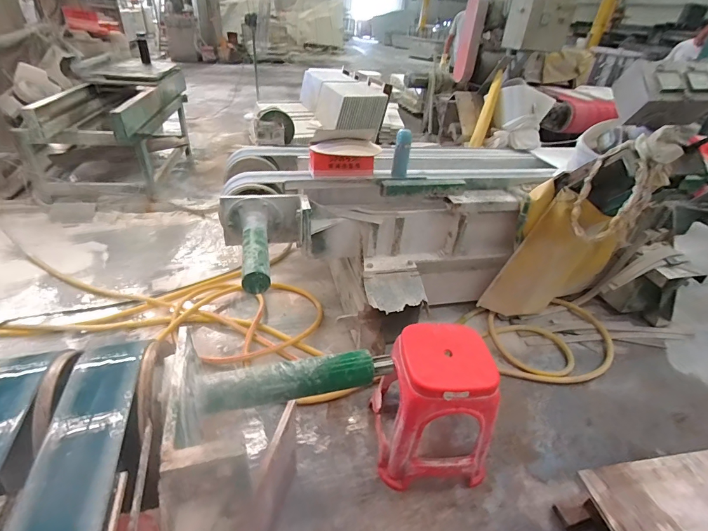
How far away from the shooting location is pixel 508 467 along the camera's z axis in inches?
53.92

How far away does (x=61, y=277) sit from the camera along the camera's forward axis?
6.776 feet

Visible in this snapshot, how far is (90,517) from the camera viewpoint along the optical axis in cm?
50.1

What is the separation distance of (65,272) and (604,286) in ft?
9.975

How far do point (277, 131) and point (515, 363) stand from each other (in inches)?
64.58

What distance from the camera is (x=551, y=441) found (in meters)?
1.498

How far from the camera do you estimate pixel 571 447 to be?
148.5cm

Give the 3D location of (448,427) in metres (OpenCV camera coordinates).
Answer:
(0.377, 0.644, 1.471)

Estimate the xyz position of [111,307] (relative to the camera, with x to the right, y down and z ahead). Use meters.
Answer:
(-1.272, 0.220, 1.929)

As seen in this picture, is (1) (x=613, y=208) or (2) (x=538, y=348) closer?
(1) (x=613, y=208)

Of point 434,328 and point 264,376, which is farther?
point 434,328

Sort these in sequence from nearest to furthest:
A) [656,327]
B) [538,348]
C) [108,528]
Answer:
[108,528] → [538,348] → [656,327]

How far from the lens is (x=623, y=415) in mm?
1604

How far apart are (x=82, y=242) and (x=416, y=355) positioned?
235.7 centimetres

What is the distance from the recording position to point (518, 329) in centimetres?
196.6

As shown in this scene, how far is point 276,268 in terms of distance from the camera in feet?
7.826

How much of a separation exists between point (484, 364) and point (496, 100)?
61.92 inches

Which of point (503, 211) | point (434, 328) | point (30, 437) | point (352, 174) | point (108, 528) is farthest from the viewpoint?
point (503, 211)

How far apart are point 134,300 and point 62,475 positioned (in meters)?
1.630

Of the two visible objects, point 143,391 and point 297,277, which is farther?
point 297,277

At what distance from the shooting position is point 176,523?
0.633 meters

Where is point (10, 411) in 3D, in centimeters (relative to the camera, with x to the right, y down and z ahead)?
(-57.2, 24.2, 61.2)

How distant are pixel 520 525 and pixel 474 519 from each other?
0.159 m
